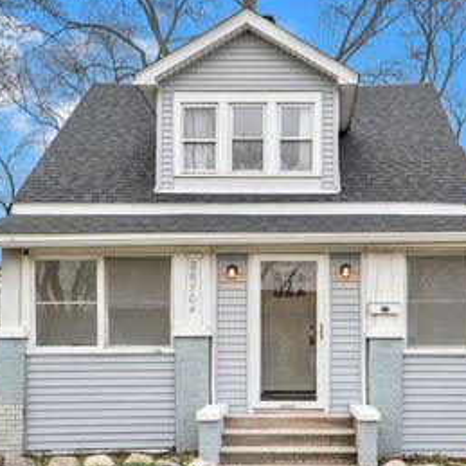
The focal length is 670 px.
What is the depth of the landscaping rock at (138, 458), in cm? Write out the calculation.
Opposite edges: (124, 459), (154, 460)
True span ≈ 35.5 cm
Span in pixels = √((154 - 124)² + (460 - 459)²) = 30 px
Depth = focal length × true span / span in pixels = 670 × 35.5 / 30 = 792.8 cm
